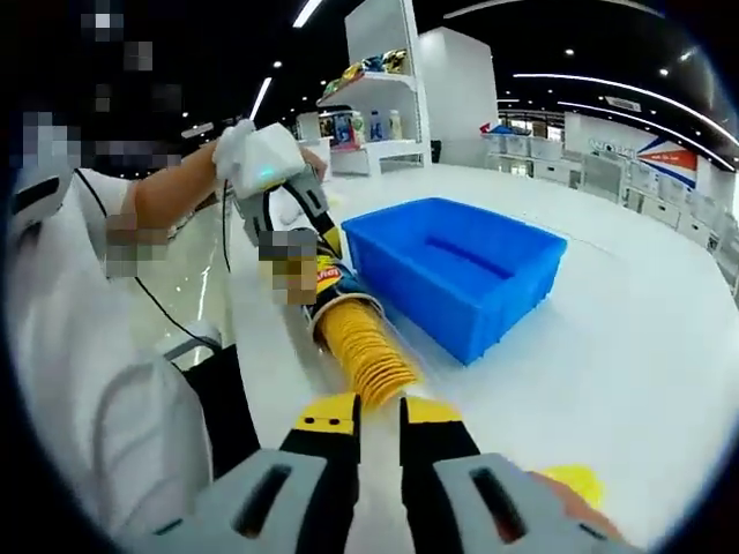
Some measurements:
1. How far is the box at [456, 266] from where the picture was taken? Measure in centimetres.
The depth is 32.3 centimetres.
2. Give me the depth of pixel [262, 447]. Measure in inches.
Roughly 5.4 inches from the viewpoint.
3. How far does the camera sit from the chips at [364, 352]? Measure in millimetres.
Estimated at 149 millimetres.
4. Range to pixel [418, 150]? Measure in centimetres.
Roughly 115.4 centimetres from the viewpoint.
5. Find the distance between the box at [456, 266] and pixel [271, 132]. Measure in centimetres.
Around 27.7 centimetres.
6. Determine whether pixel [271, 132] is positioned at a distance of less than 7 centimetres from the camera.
no
